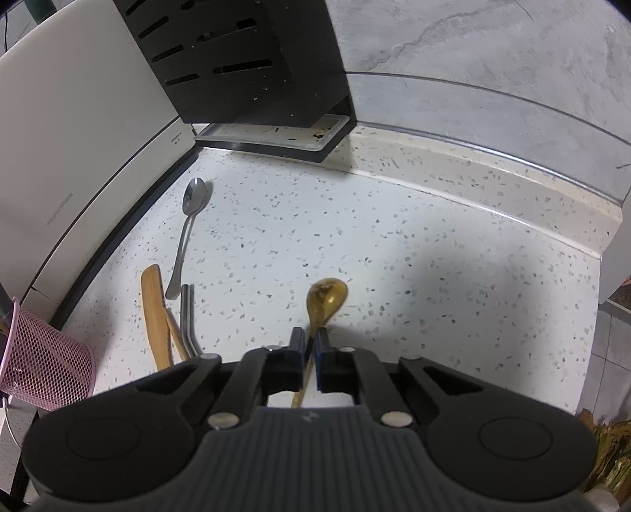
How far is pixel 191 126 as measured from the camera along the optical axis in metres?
0.300

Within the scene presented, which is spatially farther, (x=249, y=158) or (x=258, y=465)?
(x=249, y=158)

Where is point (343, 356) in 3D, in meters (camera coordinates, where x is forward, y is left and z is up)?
(0.093, -0.010, -0.029)

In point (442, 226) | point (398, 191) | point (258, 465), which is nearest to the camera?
point (258, 465)

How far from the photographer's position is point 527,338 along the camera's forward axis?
0.420 ft

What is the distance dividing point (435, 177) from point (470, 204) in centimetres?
3.1

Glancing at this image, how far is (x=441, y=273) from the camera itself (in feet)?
0.537

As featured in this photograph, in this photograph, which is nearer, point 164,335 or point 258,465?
point 258,465

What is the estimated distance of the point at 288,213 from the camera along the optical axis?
0.730 feet

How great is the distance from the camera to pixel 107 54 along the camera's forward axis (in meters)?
0.177

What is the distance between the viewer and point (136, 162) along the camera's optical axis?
0.263 m

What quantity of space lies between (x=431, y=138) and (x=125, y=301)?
0.278m

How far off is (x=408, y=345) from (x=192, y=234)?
19.7cm

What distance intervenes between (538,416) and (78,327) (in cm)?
34.5

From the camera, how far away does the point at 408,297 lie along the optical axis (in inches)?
6.40

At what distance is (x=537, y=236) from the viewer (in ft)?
0.507

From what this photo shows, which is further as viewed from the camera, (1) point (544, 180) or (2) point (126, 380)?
(2) point (126, 380)

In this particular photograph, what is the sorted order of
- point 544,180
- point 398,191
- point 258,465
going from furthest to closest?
point 398,191
point 544,180
point 258,465

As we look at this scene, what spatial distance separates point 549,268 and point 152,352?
10.97 inches

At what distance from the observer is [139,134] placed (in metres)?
0.252

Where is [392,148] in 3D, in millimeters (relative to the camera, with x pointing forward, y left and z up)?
(187, -55, 83)

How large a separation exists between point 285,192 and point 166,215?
0.437 feet

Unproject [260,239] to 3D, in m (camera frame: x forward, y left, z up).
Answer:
(0.216, 0.039, 0.021)
